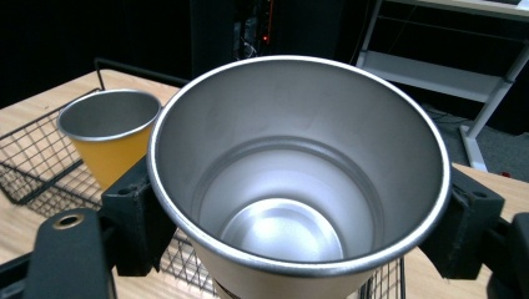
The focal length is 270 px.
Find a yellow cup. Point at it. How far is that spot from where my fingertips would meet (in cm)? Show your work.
Where the fingertips would meet: at (285, 165), depth ≈ 11.2 cm
Yellow cup: at (105, 121), depth ≈ 28.0 cm
Ahead = object depth - fingertip depth = 28.0 - 11.2 = 16.8 cm
Right of the fingertips ≈ -17.3 cm
Down from the fingertips ≈ -3.5 cm
Straight-line distance = sqrt(ahead^2 + right^2 + down^2) = sqrt(16.8^2 + (-17.3)^2 + (-3.5)^2) = 24.4 cm
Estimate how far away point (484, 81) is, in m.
1.409
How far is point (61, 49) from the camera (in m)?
1.160
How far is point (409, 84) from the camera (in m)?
1.556
